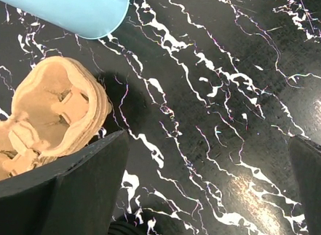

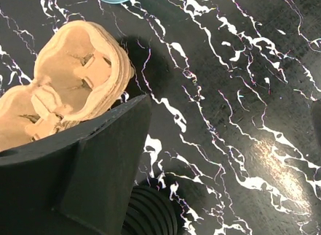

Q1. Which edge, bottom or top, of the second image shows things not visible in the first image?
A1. Bottom.

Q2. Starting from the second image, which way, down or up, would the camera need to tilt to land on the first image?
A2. Up.

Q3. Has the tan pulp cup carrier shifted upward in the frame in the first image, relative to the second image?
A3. No.

